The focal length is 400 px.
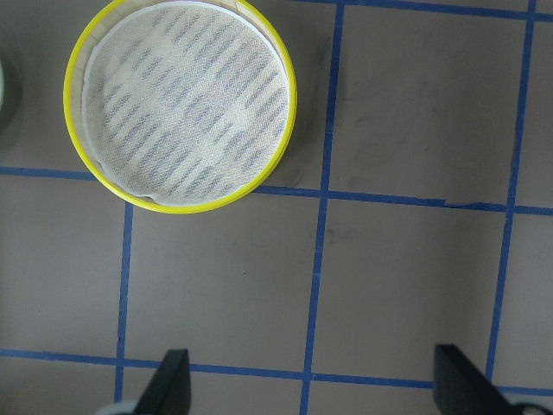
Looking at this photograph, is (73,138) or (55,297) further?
(55,297)

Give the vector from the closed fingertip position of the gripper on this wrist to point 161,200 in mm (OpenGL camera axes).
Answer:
(-134, 65, -248)

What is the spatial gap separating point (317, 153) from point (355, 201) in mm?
77

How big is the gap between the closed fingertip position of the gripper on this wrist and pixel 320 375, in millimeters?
397

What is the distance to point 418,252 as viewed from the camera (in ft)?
1.668

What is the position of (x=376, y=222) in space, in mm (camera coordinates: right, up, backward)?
(120, -22, -505)

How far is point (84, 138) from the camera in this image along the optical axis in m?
0.392

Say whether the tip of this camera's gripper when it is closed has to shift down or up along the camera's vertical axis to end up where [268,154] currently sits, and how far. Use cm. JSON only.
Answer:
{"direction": "up", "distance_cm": 11.2}

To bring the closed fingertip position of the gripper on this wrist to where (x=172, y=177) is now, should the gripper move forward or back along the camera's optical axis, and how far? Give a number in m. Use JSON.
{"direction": "forward", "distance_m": 0.254}

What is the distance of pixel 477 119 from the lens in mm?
496

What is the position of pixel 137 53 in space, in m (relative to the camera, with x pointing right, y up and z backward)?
(-0.144, 0.152, -0.399)

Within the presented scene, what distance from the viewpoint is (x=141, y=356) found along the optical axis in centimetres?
51.8

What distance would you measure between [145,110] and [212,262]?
204 mm

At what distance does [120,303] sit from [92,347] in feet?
0.228

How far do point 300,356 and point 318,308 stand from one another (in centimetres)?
6.8

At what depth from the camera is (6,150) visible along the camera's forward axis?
49.7 centimetres

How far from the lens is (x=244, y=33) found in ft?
1.312

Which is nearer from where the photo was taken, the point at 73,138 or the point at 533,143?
the point at 73,138

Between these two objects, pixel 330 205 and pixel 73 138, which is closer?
pixel 73 138

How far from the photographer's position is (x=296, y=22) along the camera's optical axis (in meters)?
0.487

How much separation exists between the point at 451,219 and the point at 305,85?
0.249 meters

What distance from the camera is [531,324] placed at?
0.516m

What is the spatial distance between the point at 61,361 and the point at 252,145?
38.5 cm

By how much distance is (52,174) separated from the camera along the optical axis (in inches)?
19.67

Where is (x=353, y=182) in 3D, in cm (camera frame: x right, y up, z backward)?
(9.0, 2.8, -50.2)
